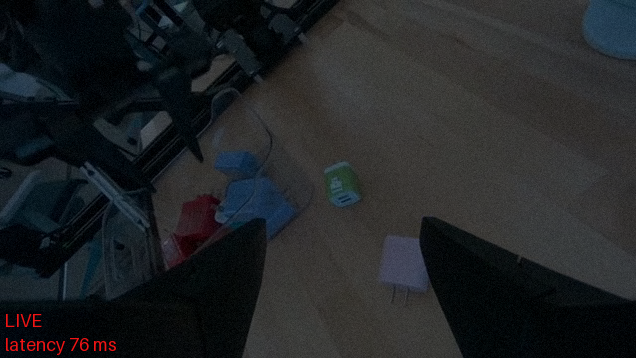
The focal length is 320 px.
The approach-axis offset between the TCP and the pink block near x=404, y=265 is 146 millimetres.
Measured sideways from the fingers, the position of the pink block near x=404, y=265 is 68 millimetres right.
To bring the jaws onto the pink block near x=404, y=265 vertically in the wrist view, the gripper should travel 120 millimetres down.
